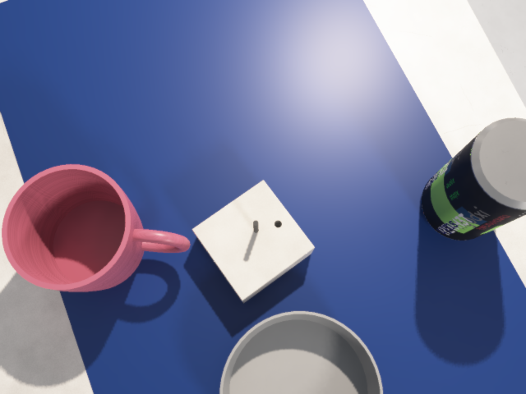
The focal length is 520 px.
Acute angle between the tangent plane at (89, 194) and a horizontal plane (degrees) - 83°
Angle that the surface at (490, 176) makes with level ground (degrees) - 2°
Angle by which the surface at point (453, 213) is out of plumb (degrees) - 0°
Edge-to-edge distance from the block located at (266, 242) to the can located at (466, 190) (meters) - 0.106 m
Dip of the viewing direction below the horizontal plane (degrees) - 75°
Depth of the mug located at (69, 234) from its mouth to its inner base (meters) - 0.072 m
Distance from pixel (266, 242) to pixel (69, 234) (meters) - 0.174 m
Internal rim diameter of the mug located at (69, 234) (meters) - 0.087 m
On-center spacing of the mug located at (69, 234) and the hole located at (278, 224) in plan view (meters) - 0.157 m
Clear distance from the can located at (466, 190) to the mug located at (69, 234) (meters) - 0.203 m
